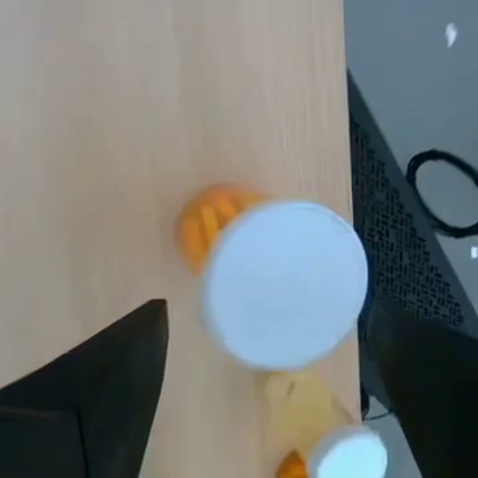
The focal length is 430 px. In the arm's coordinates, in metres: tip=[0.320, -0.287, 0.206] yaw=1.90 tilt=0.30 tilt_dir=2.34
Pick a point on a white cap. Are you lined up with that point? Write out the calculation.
White cap: pixel (287, 271)
Spot straight below the gripper: (267, 313)
Offset right in the picture ≈ 0.004 m
Offset up in the picture ≈ 0.011 m
Picture right, in the arm's axes = (cos(yaw), sin(yaw)) = (cos(1.90), sin(1.90)) = (-0.323, 0.946)
Picture up, in the arm's axes = (-sin(yaw), cos(yaw)) = (-0.946, -0.323)
Move = offset right * picture right + offset up * picture up = 0.004 * (-0.323, 0.946) + 0.011 * (-0.946, -0.323) = (-0.012, 0.000) m
Target = tip + move = (0.320, -0.287) + (-0.012, 0.000) = (0.308, -0.287) m
Distance to move = sqrt((-0.012)^2 + 0.000^2) = 0.012 m
Lined up (within 0.02 m)? 0.012 < 0.02, so yes
